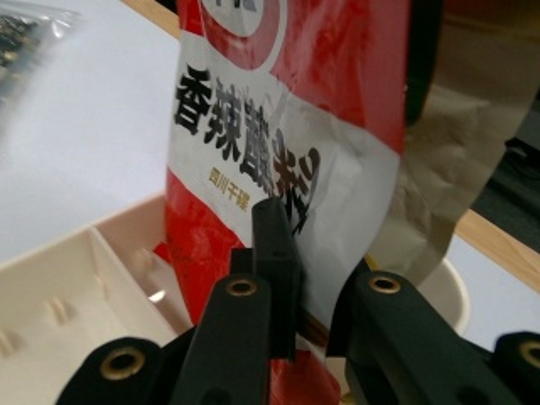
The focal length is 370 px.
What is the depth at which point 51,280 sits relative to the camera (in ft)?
0.547

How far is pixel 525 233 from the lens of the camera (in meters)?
1.435

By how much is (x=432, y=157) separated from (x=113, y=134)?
0.251m

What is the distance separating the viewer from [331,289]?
7.5cm

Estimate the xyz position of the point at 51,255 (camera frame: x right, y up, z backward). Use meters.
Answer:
(-0.097, -0.024, -0.158)

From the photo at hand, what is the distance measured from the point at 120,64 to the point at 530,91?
0.361 m

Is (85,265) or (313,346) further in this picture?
(85,265)

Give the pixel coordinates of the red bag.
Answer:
(272, 108)

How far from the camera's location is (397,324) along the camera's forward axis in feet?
0.203

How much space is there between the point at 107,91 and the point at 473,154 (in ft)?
1.025

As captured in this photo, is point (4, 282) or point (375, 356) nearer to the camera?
point (375, 356)

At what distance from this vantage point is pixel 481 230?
349 mm

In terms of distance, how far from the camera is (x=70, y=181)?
0.249m

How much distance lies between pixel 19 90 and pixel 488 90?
13.26 inches

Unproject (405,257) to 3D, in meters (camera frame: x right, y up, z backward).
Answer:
(0.047, -0.019, -0.130)

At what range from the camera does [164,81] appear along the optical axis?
0.360 m

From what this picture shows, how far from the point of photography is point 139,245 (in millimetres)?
200

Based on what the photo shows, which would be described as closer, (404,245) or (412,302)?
(412,302)
